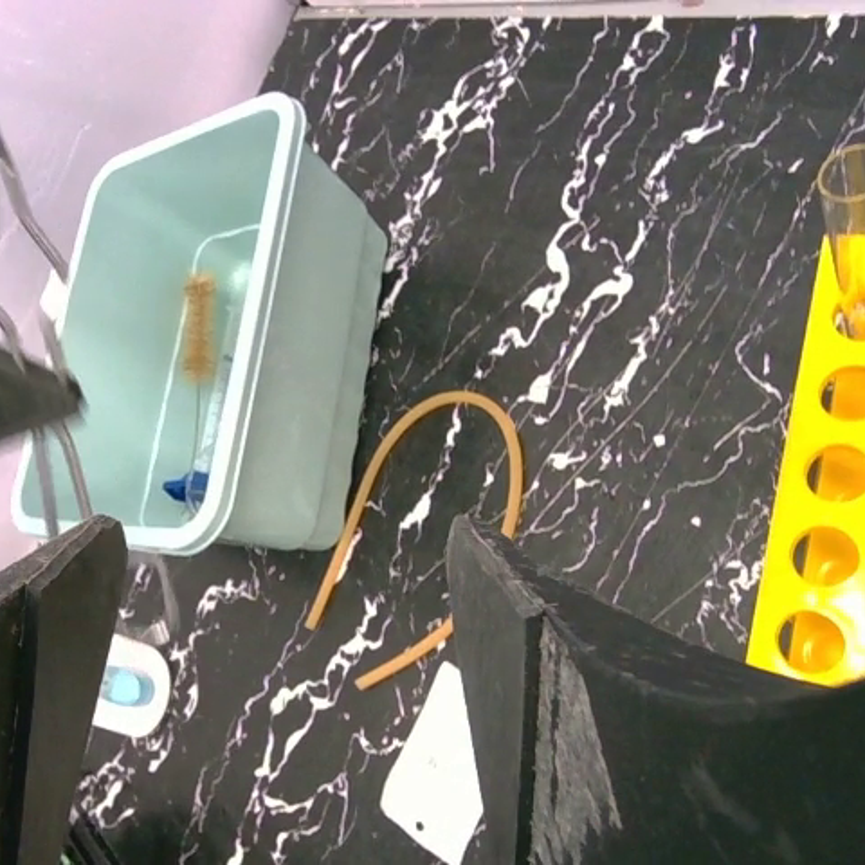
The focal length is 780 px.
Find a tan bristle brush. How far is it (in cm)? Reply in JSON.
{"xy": [200, 283], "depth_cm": 64.6}
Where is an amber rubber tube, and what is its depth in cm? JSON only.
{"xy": [462, 397], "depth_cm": 51.0}
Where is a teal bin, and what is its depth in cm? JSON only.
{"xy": [222, 202], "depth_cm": 62.5}
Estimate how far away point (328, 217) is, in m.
0.505
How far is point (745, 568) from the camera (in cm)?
38.1
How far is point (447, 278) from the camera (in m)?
0.546
